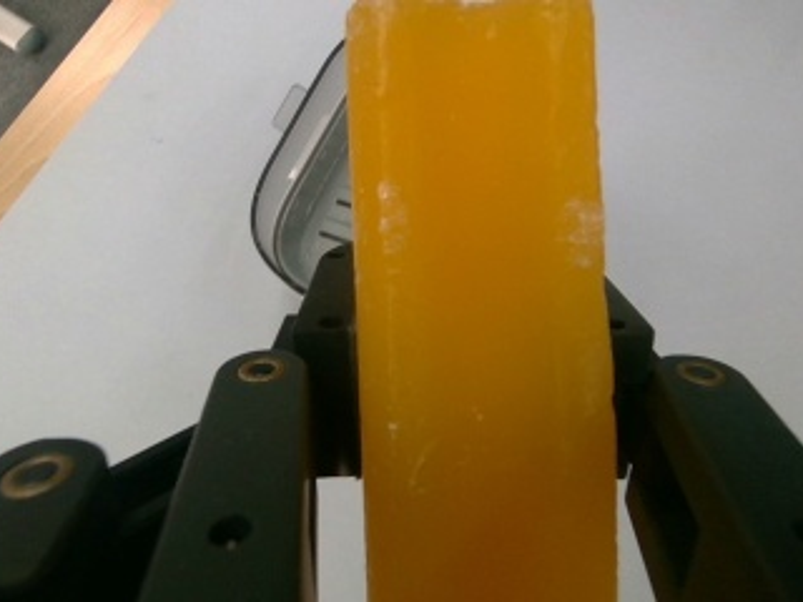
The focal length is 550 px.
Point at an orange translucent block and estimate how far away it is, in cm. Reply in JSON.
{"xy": [485, 382], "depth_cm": 7.4}
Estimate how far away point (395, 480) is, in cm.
7.4
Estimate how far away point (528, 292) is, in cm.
7.5
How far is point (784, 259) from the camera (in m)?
0.238
